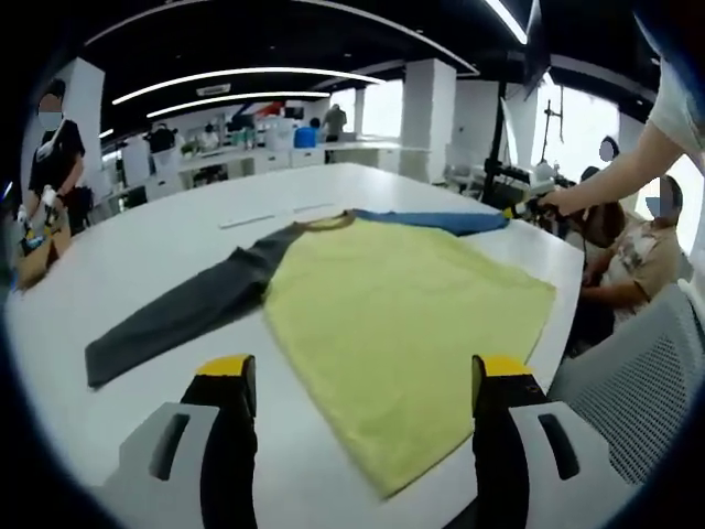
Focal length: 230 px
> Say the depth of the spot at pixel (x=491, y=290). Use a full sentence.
In camera coordinates, the spot at pixel (x=491, y=290) has a depth of 29.3 centimeters.
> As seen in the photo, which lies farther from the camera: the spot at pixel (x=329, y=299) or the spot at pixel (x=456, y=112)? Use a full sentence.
Between the spot at pixel (x=456, y=112) and the spot at pixel (x=329, y=299), the one that lies farther from the camera is the spot at pixel (x=456, y=112).
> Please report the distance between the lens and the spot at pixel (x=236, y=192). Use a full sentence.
The spot at pixel (x=236, y=192) appears at a camera distance of 70.0 centimeters.
